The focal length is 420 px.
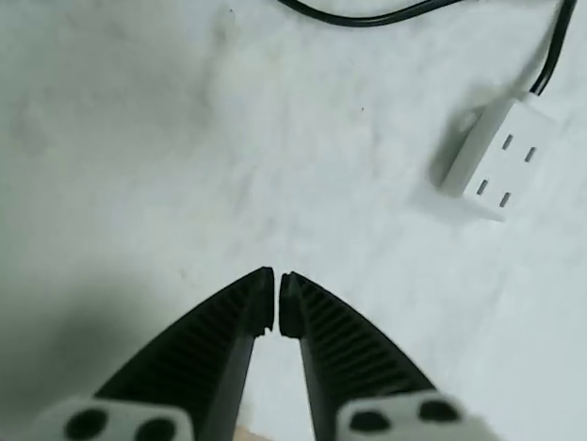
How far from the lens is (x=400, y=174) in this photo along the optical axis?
0.203 metres

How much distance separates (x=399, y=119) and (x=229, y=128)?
0.261 feet

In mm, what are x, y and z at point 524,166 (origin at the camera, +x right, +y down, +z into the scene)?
(101, -24, 184)

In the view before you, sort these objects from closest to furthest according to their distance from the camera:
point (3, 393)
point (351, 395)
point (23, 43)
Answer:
point (351, 395) < point (23, 43) < point (3, 393)

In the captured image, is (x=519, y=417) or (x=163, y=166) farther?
(x=519, y=417)

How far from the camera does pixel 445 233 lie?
0.685ft

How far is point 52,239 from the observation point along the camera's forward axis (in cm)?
20.0

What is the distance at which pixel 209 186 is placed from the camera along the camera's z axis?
200 mm

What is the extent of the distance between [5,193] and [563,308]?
278 millimetres

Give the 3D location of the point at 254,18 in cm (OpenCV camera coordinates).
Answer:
(-1.7, -8.9, 18.9)

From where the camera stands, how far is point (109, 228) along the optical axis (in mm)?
200

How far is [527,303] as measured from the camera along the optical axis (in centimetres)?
21.7

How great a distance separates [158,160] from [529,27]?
182 mm

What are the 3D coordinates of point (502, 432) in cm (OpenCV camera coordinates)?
(11.3, 11.4, 22.7)

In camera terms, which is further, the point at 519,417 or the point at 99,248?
the point at 519,417

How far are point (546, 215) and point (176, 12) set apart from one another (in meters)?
0.199

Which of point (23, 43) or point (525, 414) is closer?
point (23, 43)

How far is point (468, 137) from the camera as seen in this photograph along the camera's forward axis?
19.7 cm

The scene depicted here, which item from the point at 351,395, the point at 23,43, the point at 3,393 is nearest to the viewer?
the point at 351,395

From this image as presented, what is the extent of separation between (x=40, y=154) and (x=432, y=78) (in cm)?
18.2

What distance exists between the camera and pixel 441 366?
21.9 centimetres

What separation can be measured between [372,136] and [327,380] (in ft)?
0.448

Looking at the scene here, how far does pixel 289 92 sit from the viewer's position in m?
0.195
